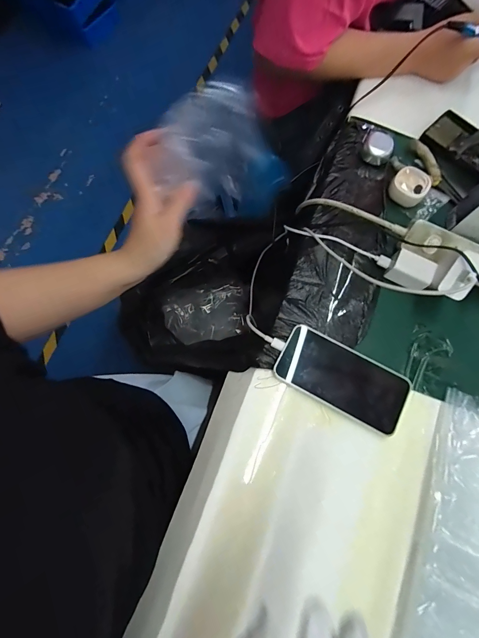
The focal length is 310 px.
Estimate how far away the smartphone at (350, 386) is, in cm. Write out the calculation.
Edges: (284, 348), (403, 410)
Real size parallel to the image plane ≈ 16.7 cm
Size in pixels = √((403 − 284)² + (410 − 348)²) = 134 px
Distance = focal length × real size / size in pixels = 310 × 16.7 / 134 = 38.6 cm
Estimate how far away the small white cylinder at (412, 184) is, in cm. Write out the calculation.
Edges: (421, 170), (397, 204)
Real size parallel to the image plane ≈ 6.1 cm
Size in pixels = √((421 − 397)² + (204 − 170)²) = 42 px
Distance = focal length × real size / size in pixels = 310 × 6.1 / 42 = 45.0 cm
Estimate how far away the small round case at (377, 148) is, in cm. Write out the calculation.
Edges: (377, 129), (377, 166)
Real size parallel to the image plane ≈ 5.6 cm
Size in pixels = 166 − 129 = 37 px
Distance = focal length × real size / size in pixels = 310 × 5.6 / 37 = 46.9 cm
